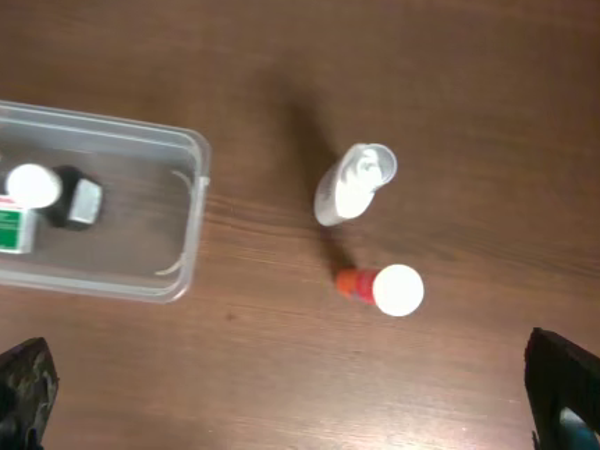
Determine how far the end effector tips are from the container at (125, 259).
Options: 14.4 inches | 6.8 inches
14.4 inches
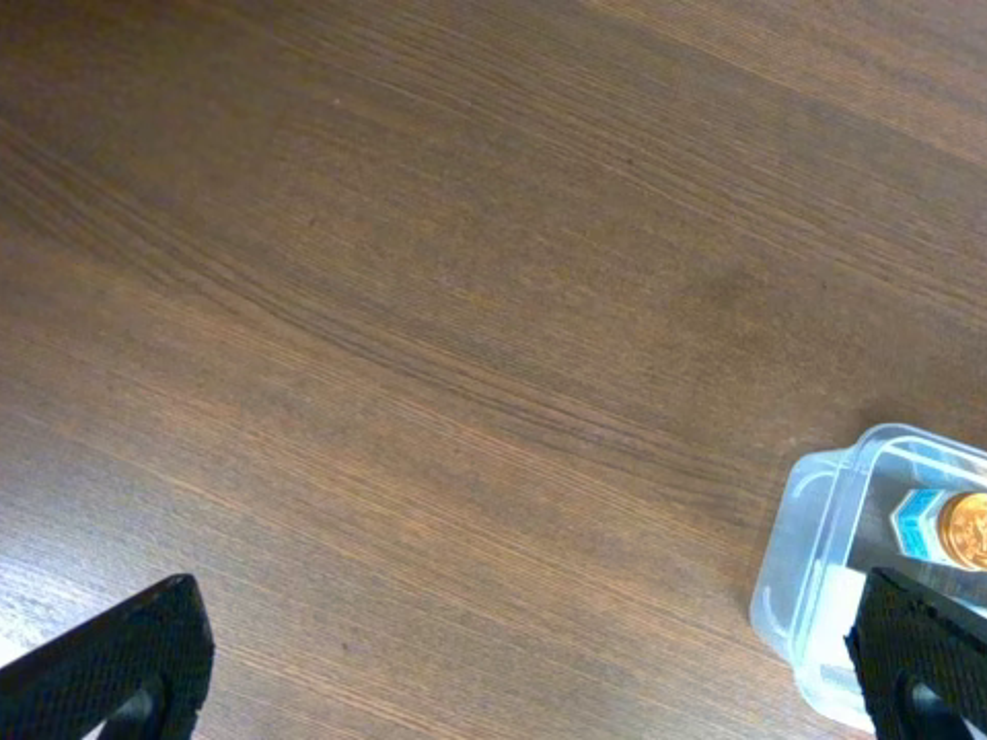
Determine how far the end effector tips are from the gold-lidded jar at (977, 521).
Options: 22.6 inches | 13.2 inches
13.2 inches
